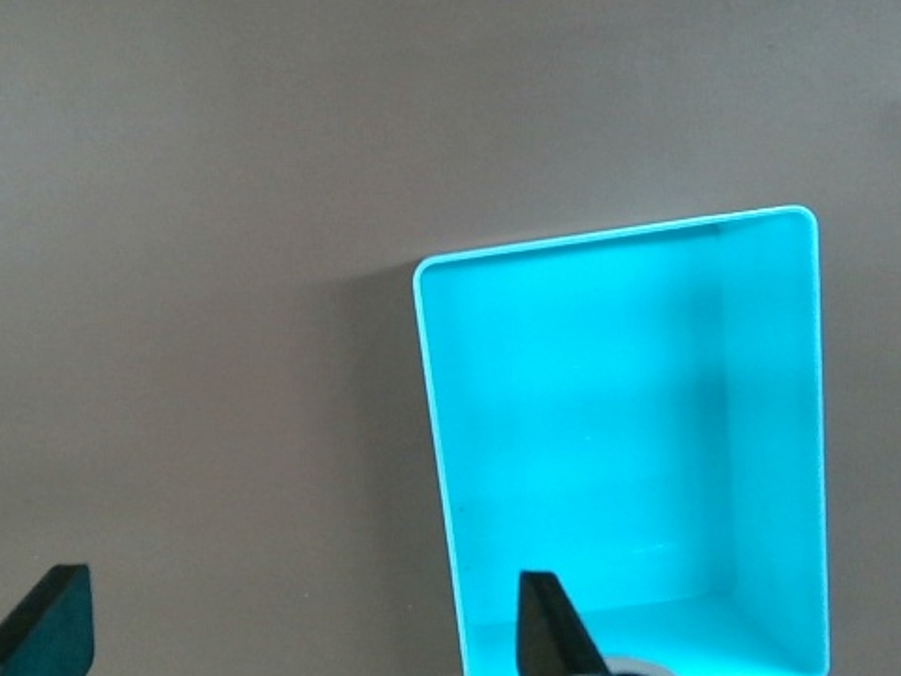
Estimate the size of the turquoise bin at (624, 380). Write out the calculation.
True size ≈ 31.5 cm
Opposite edges: (611, 231), (668, 668)
Size in pixels = sqrt((668 - 611)^2 + (668 - 231)^2) = 441 px
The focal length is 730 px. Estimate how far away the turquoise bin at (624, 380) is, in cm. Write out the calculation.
Depth = focal length * true size / size in pixels = 730 * 31.5 / 441 = 52.1 cm
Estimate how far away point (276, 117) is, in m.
0.512
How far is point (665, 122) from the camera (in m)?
0.512
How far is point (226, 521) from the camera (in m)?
0.565
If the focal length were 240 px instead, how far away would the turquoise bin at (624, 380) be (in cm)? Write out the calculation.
Depth = focal length * true size / size in pixels = 240 * 31.5 / 441 = 17.1 cm
